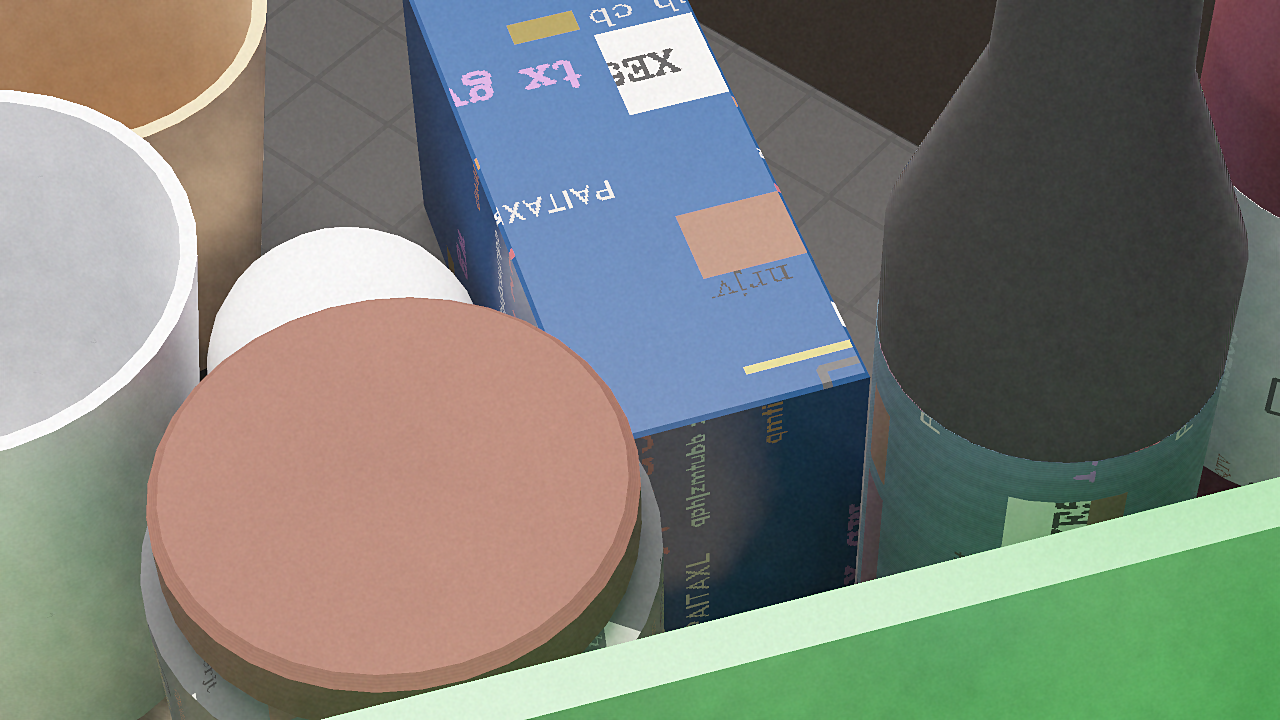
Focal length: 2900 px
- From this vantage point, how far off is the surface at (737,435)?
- 55 cm
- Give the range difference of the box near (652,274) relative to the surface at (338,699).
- 10 cm
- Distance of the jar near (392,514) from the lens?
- 48 cm
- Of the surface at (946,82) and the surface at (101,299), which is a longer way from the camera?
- The surface at (946,82)
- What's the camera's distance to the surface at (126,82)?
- 64 cm
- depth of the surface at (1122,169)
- 44 cm
